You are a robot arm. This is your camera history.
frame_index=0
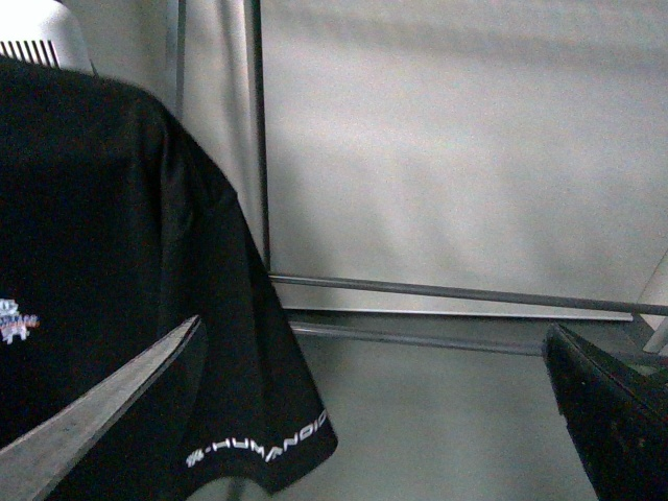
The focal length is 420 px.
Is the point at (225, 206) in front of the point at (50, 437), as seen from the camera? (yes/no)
No.

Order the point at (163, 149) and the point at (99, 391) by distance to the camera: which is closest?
point at (99, 391)

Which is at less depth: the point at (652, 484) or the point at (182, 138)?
point at (652, 484)

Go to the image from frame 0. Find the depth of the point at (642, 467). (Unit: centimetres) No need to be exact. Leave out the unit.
7

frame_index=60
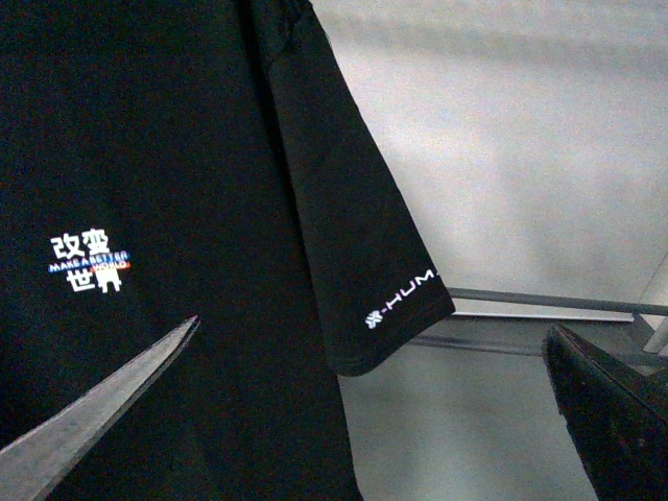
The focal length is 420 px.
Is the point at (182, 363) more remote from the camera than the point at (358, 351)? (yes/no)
No.

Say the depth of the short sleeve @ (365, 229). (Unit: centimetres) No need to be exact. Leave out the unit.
28

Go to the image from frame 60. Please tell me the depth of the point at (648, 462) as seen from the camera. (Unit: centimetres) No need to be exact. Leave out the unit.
7

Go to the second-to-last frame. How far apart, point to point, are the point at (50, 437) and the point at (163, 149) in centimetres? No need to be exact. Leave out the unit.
23

